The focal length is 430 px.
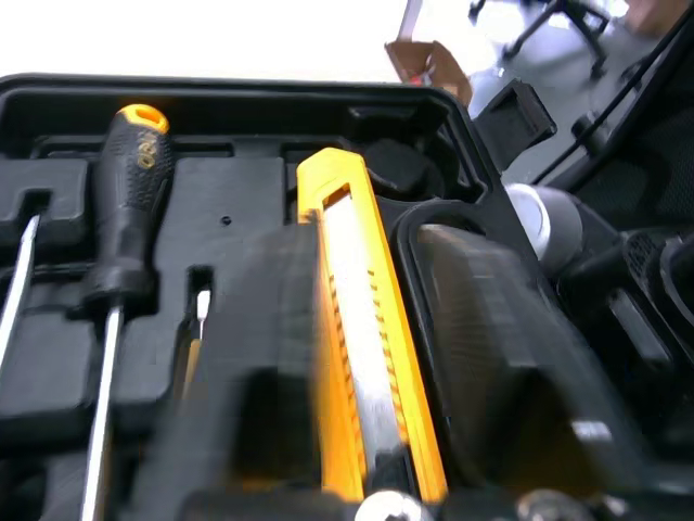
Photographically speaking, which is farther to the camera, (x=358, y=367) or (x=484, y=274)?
(x=358, y=367)

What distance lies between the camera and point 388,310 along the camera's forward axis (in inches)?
4.65

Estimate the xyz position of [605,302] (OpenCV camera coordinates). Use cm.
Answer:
(15.9, 2.7, 26.1)

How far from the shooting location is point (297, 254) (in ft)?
0.23

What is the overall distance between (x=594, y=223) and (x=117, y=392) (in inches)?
14.72

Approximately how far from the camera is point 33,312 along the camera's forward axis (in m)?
0.14

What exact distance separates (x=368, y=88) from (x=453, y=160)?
60 mm

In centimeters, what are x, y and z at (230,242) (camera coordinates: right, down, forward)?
(-4.7, -0.7, 17.0)

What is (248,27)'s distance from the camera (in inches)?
13.33

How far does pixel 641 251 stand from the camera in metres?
0.24

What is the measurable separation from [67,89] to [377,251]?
0.16 metres

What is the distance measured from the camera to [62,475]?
122mm

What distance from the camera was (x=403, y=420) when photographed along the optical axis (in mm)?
103

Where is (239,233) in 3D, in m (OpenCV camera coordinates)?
(-0.044, -0.010, 0.173)

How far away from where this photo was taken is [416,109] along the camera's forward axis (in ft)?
0.78

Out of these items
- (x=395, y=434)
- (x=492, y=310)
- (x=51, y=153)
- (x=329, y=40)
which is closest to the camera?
(x=492, y=310)

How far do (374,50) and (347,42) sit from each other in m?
0.02

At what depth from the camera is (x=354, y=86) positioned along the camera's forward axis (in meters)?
0.23

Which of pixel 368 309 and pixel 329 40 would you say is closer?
pixel 368 309

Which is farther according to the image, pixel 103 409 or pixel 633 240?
pixel 633 240

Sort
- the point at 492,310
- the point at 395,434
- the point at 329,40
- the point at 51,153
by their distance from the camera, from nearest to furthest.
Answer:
1. the point at 492,310
2. the point at 395,434
3. the point at 51,153
4. the point at 329,40

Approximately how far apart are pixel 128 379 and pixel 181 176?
9.1 cm

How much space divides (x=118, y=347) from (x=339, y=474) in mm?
85
